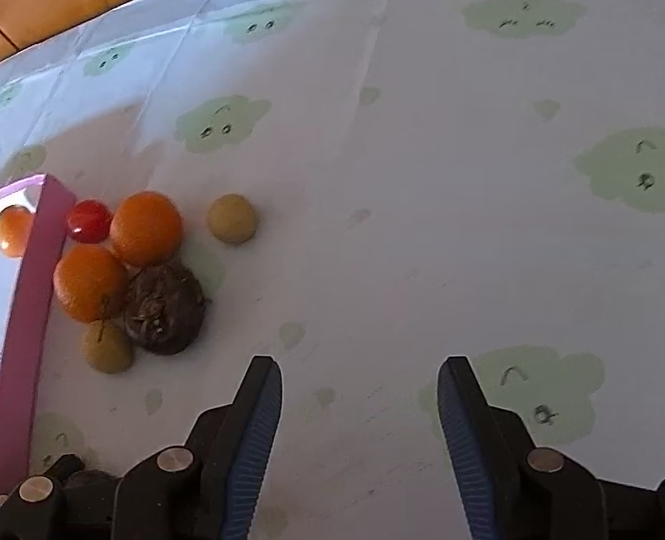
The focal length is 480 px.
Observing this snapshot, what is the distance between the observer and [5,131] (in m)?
0.401

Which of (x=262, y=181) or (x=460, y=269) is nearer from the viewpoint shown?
(x=460, y=269)

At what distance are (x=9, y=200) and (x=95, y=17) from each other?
0.305 m

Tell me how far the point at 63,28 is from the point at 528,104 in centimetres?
58.1

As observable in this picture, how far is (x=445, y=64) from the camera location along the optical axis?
0.231 metres

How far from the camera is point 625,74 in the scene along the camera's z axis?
19.1 cm

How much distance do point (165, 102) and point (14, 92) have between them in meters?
0.304

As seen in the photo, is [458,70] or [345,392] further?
[458,70]

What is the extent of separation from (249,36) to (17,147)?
0.843 ft

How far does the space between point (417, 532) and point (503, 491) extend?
0.097 m

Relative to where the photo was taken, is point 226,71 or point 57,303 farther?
point 226,71

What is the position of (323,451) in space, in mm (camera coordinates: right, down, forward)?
(-4, 70, 176)

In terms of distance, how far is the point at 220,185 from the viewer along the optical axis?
251 millimetres

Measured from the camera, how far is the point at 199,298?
8.34 inches

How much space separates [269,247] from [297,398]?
7.3cm

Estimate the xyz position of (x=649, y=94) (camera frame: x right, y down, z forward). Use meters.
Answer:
(0.153, -0.084, 0.182)

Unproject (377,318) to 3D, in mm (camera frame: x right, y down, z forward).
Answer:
(18, 20, 190)

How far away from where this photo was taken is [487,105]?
212 millimetres

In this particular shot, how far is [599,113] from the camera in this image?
0.620 ft

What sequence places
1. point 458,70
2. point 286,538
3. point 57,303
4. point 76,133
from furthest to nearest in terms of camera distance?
point 76,133 > point 57,303 > point 458,70 > point 286,538

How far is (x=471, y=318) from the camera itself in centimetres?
17.7

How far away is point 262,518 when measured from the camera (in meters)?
0.171

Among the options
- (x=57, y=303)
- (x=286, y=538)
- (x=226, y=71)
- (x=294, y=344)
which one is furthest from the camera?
(x=226, y=71)
